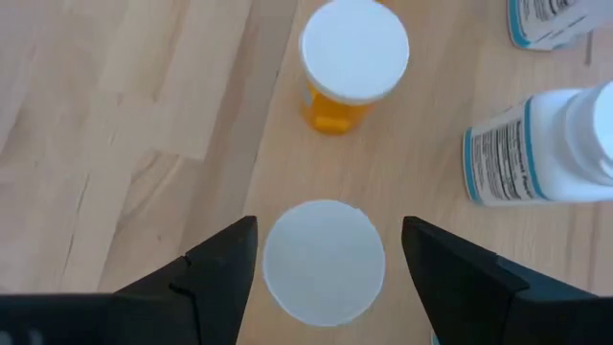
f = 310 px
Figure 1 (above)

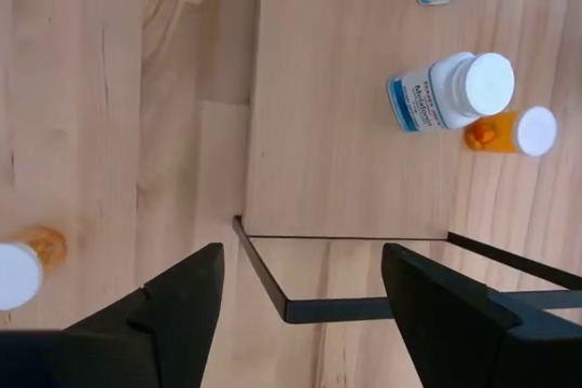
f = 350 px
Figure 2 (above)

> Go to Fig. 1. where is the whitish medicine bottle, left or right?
right
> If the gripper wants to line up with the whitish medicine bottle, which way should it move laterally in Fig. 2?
right
